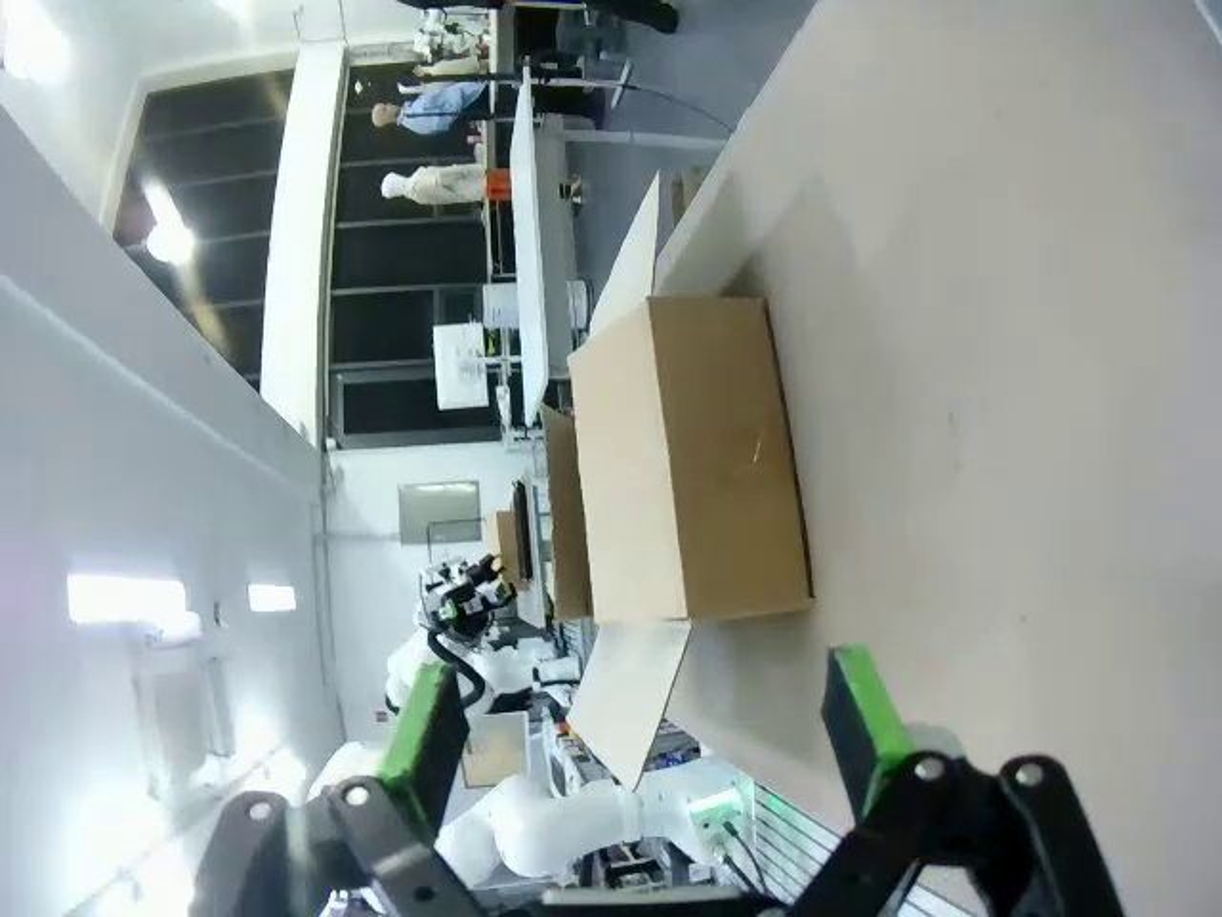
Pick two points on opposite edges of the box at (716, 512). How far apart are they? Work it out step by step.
Real size ≈ 17.8 cm
Edge pixels: (585, 512), (800, 512)
Size in the image = 800 - 585 = 215 px
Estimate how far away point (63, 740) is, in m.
1.63
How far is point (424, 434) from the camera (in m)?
5.52
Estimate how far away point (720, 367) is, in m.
0.52
